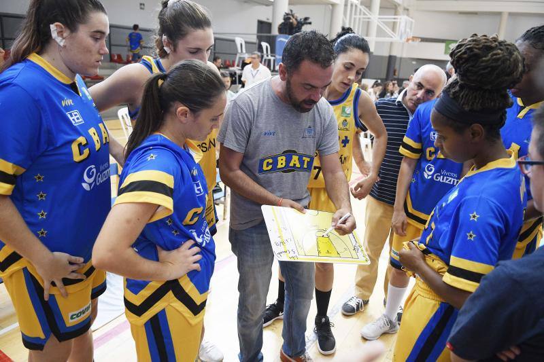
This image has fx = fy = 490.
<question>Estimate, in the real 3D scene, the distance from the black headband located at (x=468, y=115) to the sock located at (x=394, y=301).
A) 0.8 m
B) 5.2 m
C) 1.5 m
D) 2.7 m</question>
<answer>C)</answer>
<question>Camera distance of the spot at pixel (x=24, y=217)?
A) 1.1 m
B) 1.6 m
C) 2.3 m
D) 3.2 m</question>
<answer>B)</answer>
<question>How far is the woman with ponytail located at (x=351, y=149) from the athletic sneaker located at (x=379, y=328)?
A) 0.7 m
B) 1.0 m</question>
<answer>B)</answer>
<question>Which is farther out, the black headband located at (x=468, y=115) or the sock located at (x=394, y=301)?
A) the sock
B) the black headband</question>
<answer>A)</answer>
